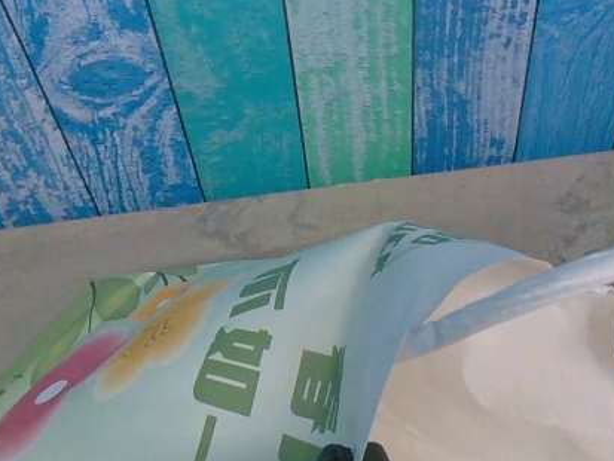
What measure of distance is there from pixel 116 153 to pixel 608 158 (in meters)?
0.424

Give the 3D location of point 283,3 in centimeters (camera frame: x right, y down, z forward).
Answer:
(-1.6, -16.3, 43.2)

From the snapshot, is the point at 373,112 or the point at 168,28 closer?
the point at 168,28

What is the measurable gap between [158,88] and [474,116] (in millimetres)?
261

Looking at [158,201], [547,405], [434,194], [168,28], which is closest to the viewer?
[547,405]

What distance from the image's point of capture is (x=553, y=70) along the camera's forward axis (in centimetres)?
47.4

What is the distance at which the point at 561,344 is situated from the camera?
0.490 feet

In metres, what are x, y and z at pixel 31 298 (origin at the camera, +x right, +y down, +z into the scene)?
(-0.209, 0.052, 0.454)

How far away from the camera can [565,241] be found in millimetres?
431

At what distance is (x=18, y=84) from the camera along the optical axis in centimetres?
45.8

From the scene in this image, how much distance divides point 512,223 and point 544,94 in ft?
0.399

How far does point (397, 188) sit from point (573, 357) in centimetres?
35.8

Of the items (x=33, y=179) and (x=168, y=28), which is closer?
(x=168, y=28)

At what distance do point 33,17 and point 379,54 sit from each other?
0.249 meters

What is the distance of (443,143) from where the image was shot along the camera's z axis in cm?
51.3

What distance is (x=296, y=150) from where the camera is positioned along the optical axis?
50.9 cm

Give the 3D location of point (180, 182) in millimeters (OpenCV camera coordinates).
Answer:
(-110, -42, 522)

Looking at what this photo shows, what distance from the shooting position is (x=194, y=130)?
1.614 ft

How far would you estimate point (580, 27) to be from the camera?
0.453 meters

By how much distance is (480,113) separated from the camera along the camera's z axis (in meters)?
0.496

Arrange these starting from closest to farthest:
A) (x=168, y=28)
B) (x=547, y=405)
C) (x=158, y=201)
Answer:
1. (x=547, y=405)
2. (x=168, y=28)
3. (x=158, y=201)

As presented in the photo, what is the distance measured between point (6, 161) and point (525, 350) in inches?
18.58

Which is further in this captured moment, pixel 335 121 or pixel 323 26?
pixel 335 121
